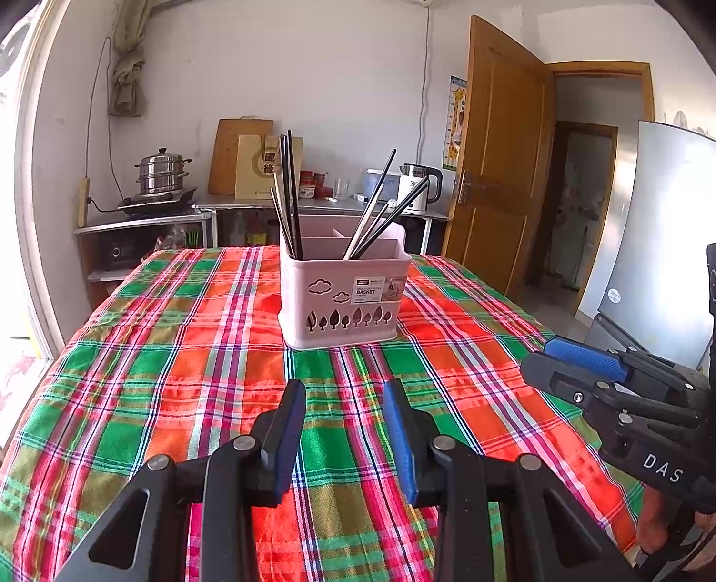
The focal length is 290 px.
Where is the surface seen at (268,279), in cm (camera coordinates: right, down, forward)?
(-15.8, -2.1, 50.2)

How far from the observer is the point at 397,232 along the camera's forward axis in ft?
1.23

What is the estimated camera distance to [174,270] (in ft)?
1.61

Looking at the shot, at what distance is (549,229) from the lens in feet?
9.59

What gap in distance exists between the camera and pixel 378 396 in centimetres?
27.6

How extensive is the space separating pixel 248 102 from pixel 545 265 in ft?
11.50

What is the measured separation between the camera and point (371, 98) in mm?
1475

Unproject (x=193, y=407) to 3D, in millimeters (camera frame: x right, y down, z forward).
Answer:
(-151, 105, 223)

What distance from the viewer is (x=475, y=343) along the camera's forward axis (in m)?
0.38

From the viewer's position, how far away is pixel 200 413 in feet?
0.72

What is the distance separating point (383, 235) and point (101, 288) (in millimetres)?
1508

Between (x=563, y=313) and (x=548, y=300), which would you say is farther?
(x=548, y=300)

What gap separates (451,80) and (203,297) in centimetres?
199.3

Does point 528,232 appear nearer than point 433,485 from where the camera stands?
No

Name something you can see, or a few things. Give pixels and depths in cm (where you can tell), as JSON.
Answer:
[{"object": "plaid tablecloth", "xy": [183, 383], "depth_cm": 24.6}, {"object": "pink utensil basket", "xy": [343, 302], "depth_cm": 33.4}, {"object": "fridge", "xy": [659, 244]}, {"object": "wooden door", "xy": [498, 168], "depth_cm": 140.9}, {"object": "steamer pot", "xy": [163, 173], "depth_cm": 106.7}]

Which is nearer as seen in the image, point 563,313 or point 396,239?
point 396,239

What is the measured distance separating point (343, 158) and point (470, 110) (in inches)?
30.42

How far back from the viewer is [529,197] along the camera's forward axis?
1604 millimetres
